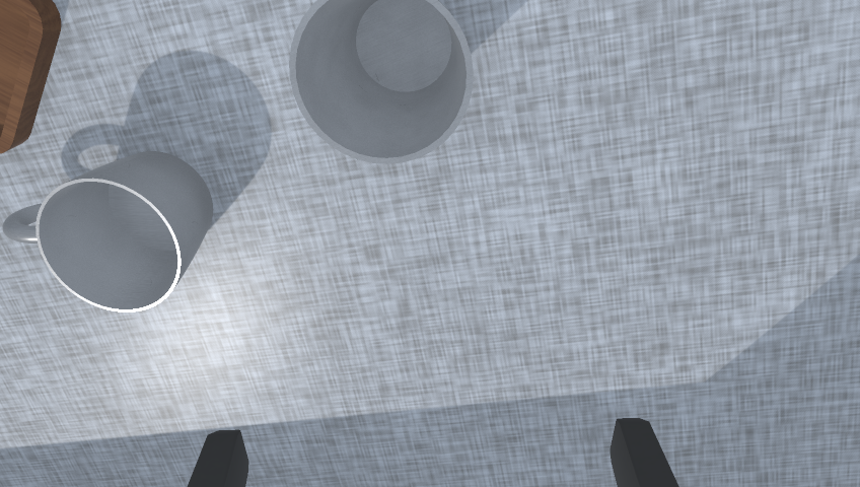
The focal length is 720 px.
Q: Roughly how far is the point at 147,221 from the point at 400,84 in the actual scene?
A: 18 centimeters
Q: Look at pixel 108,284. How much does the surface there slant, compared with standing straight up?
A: 5 degrees
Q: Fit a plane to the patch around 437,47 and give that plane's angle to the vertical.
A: 90 degrees
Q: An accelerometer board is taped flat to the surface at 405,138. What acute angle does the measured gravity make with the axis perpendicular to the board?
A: 81 degrees
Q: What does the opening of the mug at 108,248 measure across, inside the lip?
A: 8 centimeters
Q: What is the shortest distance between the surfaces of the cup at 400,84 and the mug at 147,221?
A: 10 centimeters
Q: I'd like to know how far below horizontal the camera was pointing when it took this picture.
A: 63 degrees
